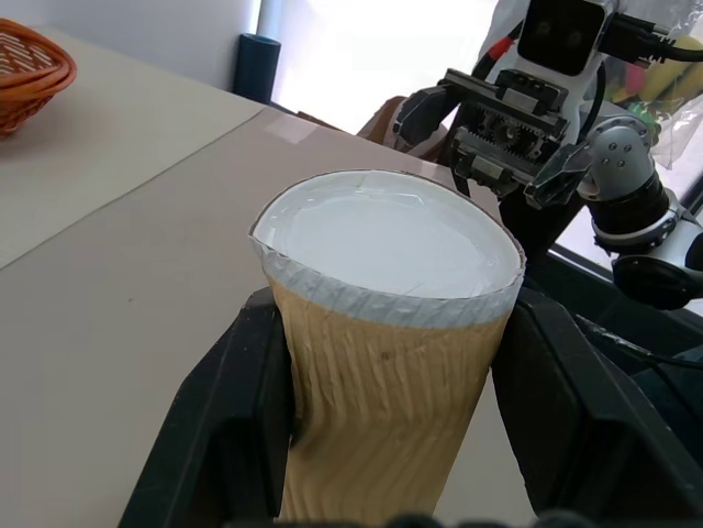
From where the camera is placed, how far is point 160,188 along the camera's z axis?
1.307 ft

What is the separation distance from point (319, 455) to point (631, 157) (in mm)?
330

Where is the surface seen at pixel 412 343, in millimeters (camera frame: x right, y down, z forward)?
(10, 12, 66)

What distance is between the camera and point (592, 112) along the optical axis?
27.9 centimetres

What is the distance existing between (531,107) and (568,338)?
19.5 cm

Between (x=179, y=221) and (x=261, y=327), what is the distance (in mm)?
323

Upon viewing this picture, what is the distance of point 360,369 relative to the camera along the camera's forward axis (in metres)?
0.068

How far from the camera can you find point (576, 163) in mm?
188

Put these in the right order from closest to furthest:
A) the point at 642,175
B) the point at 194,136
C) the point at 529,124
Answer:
1. the point at 529,124
2. the point at 642,175
3. the point at 194,136

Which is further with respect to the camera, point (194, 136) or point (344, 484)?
point (194, 136)

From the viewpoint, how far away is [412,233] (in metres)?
0.086

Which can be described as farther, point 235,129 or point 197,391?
point 235,129

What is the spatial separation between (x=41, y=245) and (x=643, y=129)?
429 millimetres

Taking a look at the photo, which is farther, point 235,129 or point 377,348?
point 235,129

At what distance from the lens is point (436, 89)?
227mm

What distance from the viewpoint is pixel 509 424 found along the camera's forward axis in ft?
0.256

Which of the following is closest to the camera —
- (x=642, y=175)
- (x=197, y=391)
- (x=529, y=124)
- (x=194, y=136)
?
(x=197, y=391)

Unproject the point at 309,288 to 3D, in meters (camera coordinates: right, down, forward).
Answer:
(-0.006, 0.004, 0.066)

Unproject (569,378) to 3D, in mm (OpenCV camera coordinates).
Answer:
(32, 17, 63)

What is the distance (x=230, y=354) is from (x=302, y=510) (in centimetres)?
4.1

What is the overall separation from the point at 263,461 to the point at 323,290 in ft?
0.084

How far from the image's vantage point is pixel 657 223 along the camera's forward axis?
0.340 m

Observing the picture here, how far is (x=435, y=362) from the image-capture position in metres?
0.068
